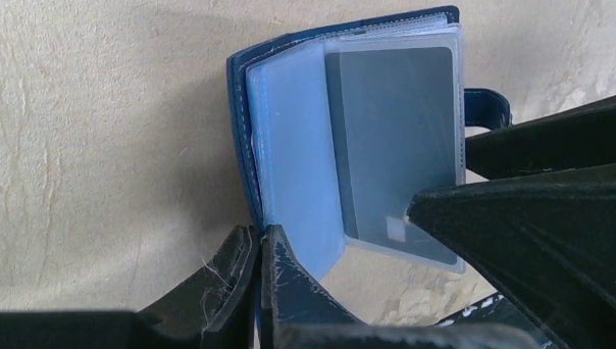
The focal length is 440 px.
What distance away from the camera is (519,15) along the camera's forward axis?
253 millimetres

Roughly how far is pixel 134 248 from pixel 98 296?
22 millimetres

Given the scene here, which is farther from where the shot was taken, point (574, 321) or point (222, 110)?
point (222, 110)

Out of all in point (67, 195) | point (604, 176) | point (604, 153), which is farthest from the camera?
point (604, 153)

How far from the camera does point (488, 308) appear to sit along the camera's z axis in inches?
12.09

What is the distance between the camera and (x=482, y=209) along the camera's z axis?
0.469 feet

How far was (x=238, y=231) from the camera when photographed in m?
0.132

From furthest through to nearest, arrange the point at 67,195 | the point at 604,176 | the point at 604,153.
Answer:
the point at 604,153 > the point at 67,195 > the point at 604,176

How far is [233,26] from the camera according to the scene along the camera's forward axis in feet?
0.540

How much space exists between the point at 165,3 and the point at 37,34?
0.140ft

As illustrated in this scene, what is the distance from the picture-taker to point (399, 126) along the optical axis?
15.8 centimetres

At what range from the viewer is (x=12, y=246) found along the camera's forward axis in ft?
0.467

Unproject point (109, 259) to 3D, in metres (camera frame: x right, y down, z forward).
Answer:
(-0.075, 0.032, 0.161)

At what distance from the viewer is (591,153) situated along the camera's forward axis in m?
0.171

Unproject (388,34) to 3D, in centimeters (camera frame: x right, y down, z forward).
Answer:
(2.9, -5.1, 15.9)

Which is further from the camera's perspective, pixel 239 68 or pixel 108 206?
pixel 108 206

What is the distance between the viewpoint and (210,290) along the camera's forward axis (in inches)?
3.43

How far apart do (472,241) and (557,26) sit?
0.195 metres

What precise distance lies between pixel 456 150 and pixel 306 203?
0.184 feet

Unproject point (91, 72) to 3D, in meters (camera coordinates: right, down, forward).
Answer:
(-0.073, -0.034, 0.142)

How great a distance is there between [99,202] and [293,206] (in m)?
0.070

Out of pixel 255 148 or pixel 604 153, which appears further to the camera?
pixel 604 153
